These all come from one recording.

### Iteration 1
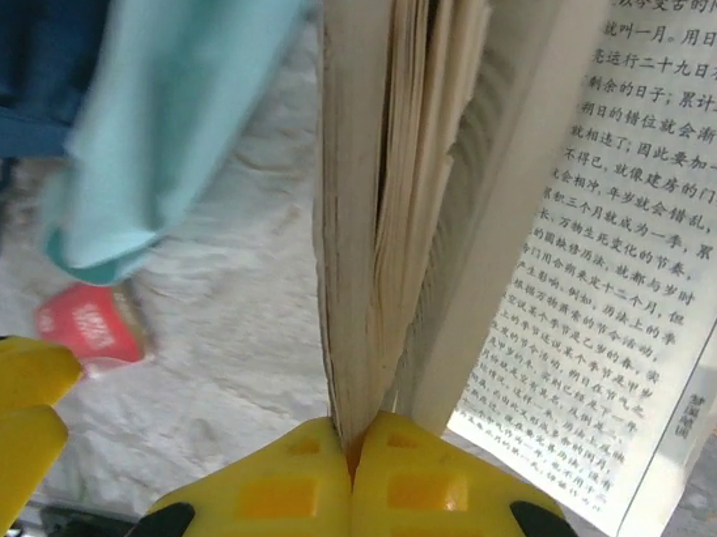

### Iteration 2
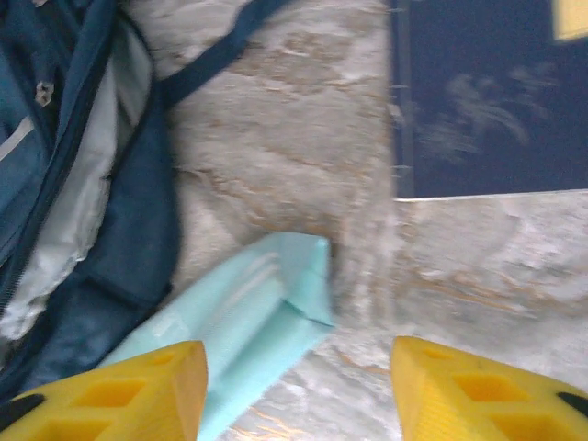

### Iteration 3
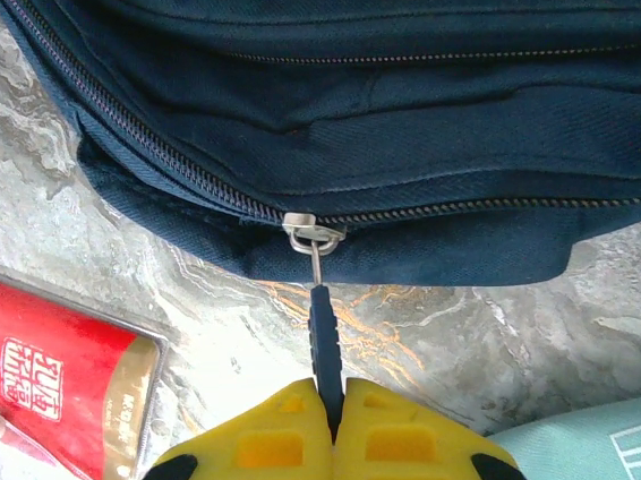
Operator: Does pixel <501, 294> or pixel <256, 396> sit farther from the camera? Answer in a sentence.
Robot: Of the pair pixel <501, 294> and pixel <256, 396>, the one farther out is pixel <256, 396>.
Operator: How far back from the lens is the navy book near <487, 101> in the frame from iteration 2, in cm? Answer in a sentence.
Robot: The z-distance from the camera to the navy book near <487, 101> in the frame from iteration 2 is 19.5 cm.
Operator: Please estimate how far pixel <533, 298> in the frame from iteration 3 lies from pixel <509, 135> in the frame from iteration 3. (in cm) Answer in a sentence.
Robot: Taking depth into account, pixel <533, 298> in the frame from iteration 3 and pixel <509, 135> in the frame from iteration 3 are 6.8 cm apart.
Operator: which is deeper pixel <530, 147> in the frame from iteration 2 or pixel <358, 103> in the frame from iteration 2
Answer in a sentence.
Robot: Comparing pixel <358, 103> in the frame from iteration 2 and pixel <530, 147> in the frame from iteration 2, the more distant object is pixel <358, 103> in the frame from iteration 2.
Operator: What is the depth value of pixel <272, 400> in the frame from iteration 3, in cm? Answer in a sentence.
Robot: From where the picture was taken, pixel <272, 400> in the frame from iteration 3 is about 8.2 cm away.
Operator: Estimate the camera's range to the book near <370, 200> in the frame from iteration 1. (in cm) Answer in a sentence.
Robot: The camera is separated from the book near <370, 200> in the frame from iteration 1 by 7.5 cm.
